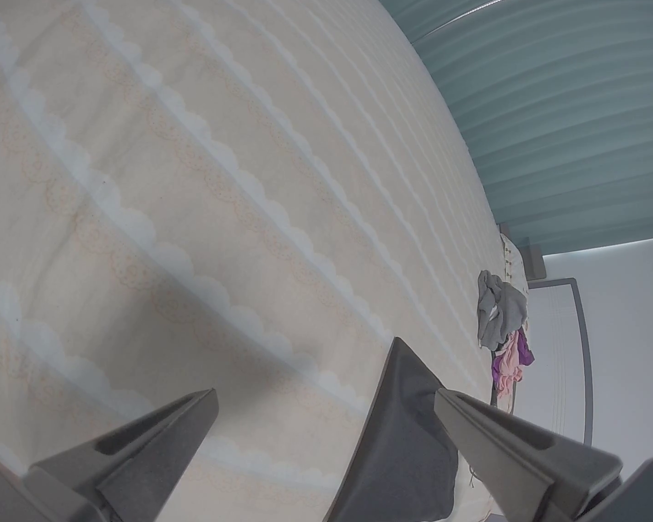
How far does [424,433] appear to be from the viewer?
0.804 feet

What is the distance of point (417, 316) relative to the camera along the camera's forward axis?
0.974ft

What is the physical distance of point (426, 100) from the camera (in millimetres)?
619

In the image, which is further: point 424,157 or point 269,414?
point 424,157

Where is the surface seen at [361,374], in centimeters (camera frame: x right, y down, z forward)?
(3.3, 10.6, 20.6)

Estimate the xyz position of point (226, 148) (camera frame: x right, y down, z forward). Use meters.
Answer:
(-0.071, -0.082, 0.156)

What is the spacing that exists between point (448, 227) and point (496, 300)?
0.971ft

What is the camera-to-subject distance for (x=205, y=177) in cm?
14.2

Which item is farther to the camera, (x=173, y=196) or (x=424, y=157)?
(x=424, y=157)

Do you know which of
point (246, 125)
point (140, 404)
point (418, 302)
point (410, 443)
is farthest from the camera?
point (418, 302)

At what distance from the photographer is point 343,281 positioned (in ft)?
0.69

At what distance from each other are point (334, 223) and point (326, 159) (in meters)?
0.07

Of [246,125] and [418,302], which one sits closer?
[246,125]

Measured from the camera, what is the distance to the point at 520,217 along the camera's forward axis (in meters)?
1.41

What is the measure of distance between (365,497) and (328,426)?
0.10m

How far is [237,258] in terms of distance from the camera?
14.8cm

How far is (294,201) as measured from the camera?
0.19 metres

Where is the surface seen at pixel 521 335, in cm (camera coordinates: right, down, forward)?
(67.1, 24.1, 64.3)

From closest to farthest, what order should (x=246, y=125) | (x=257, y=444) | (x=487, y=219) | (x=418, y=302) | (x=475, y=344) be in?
(x=257, y=444)
(x=246, y=125)
(x=418, y=302)
(x=475, y=344)
(x=487, y=219)

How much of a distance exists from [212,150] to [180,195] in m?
0.04

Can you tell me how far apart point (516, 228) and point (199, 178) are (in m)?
2.03

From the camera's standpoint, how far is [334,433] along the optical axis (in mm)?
170

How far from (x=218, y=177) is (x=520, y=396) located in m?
1.53
